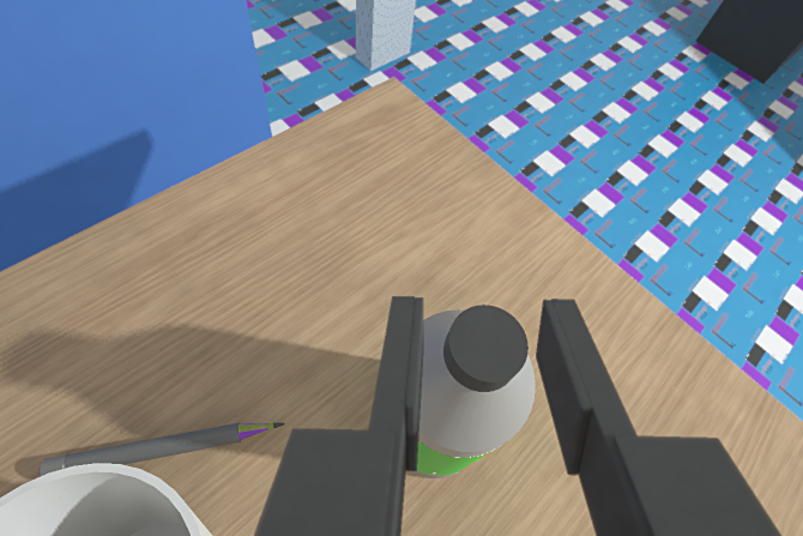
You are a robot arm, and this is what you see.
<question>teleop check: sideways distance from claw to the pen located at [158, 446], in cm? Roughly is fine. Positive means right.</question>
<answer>-16</answer>
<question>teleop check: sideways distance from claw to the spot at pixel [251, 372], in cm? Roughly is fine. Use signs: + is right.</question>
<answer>-12</answer>
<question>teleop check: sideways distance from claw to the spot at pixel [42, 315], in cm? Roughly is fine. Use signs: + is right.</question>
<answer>-25</answer>
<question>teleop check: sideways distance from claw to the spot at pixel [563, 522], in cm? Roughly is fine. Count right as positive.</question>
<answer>6</answer>
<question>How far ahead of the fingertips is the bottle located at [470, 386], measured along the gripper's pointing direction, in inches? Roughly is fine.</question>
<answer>2</answer>
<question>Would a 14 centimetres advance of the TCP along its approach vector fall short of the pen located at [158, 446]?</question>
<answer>No.</answer>
